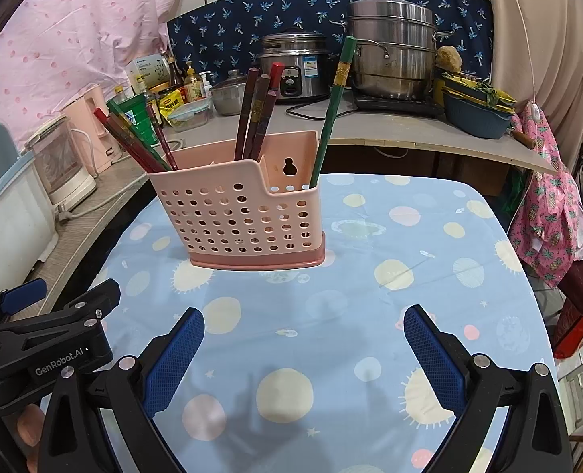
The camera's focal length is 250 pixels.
From where this photo was taken, how far away is the steel steamer pot at (391, 48) in inches? Roughly is fine.
Answer:
19 inches
How far is the rice cooker at (295, 68) from where the picture was taken in inches? Roughly is fine.
Answer:
26 inches
Estimate the camera's range to the blue planet-print tablecloth at (383, 292). Report lengths in inches. Roughly is fine.
Answer:
10 inches
depth of the surface at (351, 223)
Report lengths in inches. Roughly is fine.
Answer:
13 inches
Between the surface at (301, 415) and the pink perforated utensil holder at (243, 220), how much farther out is the latter in inches? Roughly is fine.
Answer:
3 inches
Tell me the distance from the viewpoint to the surface at (224, 379). Report lengths in inches. Roughly is fine.
Answer:
8 inches
Is it the case that the surface at (427, 79) is closer to the camera than the surface at (162, 126)?
Answer:
Yes
